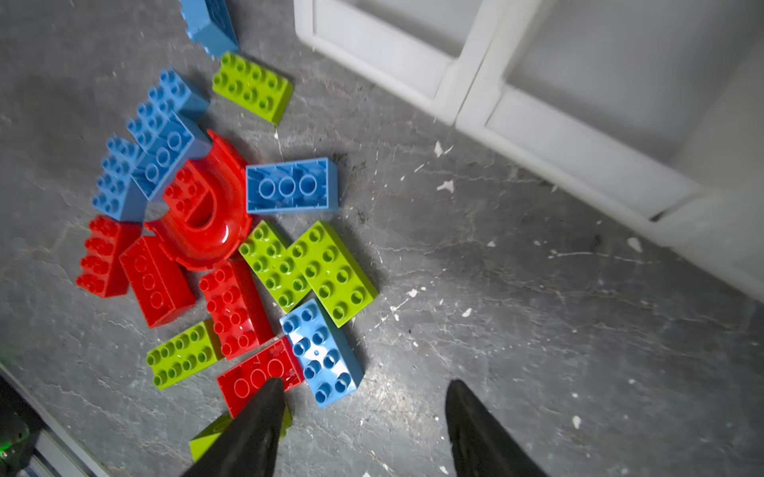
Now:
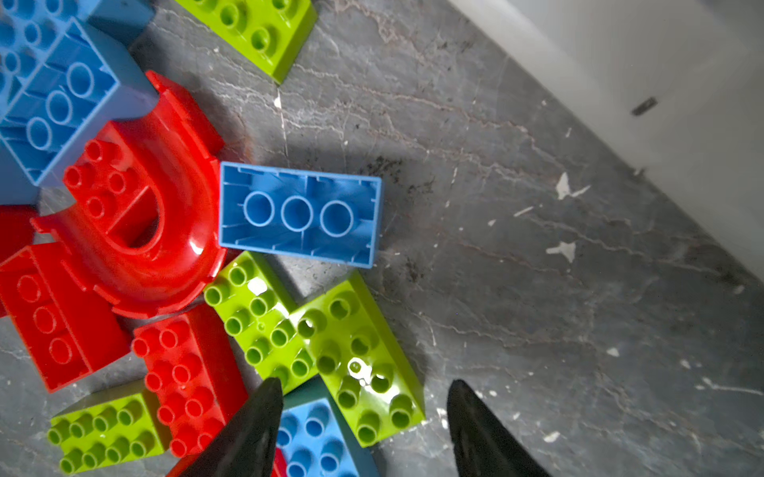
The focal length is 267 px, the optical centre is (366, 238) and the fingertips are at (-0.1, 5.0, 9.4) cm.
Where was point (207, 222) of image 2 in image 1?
[240, 208]
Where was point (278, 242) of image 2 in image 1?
[278, 204]
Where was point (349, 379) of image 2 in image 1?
[325, 282]
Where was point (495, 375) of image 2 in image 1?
[422, 275]
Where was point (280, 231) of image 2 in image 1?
[279, 198]
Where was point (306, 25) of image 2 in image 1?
[287, 92]
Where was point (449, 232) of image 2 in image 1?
[379, 189]
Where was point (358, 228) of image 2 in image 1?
[319, 187]
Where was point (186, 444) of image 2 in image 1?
[231, 346]
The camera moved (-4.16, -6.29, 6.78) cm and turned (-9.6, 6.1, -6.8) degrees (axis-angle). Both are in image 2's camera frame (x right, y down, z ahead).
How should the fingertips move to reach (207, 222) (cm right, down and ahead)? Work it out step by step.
Same point in image 1: (240, 208)
Lens distortion: small
Without the rotation = (240, 208) rotated by (9.6, -6.1, 6.8) degrees = (205, 140)
Disparity in y = 140 − 222 = -82 px
Pixels from centre = 140 − 238 = -98 px
Depth = (focal length × move down − pixels from centre × move ahead) ÷ disparity = (267 × (-6.29) − (-98) × 6.78) ÷ (-82) = (-1679.43 − (-664.44)) ÷ (-82) = -1014.99 ÷ (-82) = 12.4 cm
Right of the camera = (x − centre x) × depth ÷ focal length = (207 − 366) × 12.4 ÷ 267 = -7.4 cm
Down from the camera = (y − centre y) × depth ÷ focal length = (222 − 238) × 12.4 ÷ 267 = -0.7 cm
From the fingertips = (right, down, depth) − fingertips = (-7.4, -0.7, 12.4) − (-0.1, 5.0, 9.4) = (-7.3, -5.7, 3.0) cm
Would the fingertips close on that exact spot? no
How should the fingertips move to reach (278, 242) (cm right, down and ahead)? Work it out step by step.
Same point in image 1: (278, 204)
Lens distortion: small
Without the rotation = (278, 204) rotated by (9.6, -6.1, 6.8) degrees = (249, 142)
Disparity in y = 142 − 242 = -100 px
Pixels from centre = 142 − 238 = -96 px
Depth = (focal length × move down − pixels from centre × move ahead) ÷ disparity = (267 × (-6.29) − (-96) × 6.78) ÷ (-100) = (-1679.43 − (-650.88)) ÷ (-100) = -1028.55 ÷ (-100) = 10.3 cm
Right of the camera = (x − centre x) × depth ÷ focal length = (278 − 366) × 10.3 ÷ 267 = -3.4 cm
Down from the camera = (y − centre y) × depth ÷ focal length = (242 − 238) × 10.3 ÷ 267 = 0.2 cm
From the fingertips = (right, down, depth) − fingertips = (-3.4, 0.2, 10.3) − (-0.1, 5.0, 9.4) = (-3.3, -4.8, 0.9) cm
Would the fingertips close on that exact spot? no
